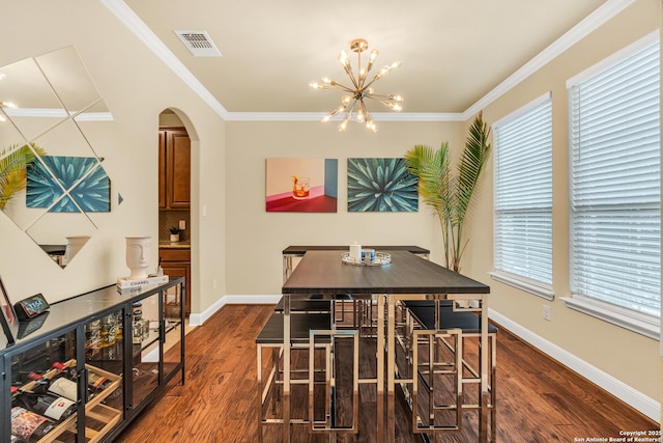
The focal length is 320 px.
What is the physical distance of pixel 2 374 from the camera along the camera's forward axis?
1.04 metres

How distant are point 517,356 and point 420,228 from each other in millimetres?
1973

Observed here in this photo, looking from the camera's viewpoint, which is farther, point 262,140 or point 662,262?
point 262,140

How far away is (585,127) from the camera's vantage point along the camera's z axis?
235 centimetres

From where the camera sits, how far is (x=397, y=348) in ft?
9.32

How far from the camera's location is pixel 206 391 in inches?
85.8

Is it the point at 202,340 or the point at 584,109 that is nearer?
the point at 584,109

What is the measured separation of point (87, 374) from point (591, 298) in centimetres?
314

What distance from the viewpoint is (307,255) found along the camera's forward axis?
255cm

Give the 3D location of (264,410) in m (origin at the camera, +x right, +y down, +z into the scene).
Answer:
(-0.38, 1.08, 1.81)

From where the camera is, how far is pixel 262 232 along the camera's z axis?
4.34 metres

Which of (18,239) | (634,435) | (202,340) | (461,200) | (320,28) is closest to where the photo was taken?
(18,239)

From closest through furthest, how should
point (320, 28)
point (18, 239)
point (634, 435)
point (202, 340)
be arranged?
point (18, 239) → point (634, 435) → point (320, 28) → point (202, 340)

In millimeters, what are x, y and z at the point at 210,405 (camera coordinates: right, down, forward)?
(-774, 1176, 2023)

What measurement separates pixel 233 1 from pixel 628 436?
347 cm

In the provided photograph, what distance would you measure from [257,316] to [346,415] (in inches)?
84.6

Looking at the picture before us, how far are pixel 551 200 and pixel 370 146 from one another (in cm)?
227

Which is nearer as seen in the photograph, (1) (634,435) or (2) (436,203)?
(1) (634,435)

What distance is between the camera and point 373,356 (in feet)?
8.87

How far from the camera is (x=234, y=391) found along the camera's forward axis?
2.18 m

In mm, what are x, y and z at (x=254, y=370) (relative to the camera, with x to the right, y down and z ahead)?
(-605, 1169, 2471)

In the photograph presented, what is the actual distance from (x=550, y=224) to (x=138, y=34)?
365 cm

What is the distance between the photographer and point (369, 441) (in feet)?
5.54
